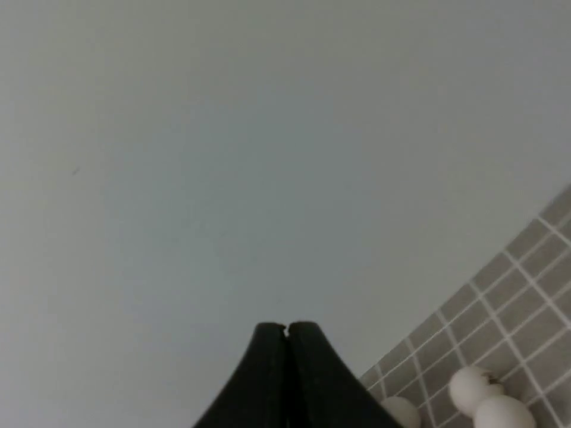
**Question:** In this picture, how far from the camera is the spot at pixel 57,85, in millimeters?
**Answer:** ~498 mm

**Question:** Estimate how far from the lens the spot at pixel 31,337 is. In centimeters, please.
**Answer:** ~60.9 cm

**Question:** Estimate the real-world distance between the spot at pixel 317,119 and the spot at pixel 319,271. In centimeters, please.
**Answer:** ~16.6 cm

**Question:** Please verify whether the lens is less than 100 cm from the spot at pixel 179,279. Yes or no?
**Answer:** yes

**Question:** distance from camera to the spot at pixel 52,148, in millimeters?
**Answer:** ~521 mm

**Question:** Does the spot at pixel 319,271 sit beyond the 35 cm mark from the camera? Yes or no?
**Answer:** yes

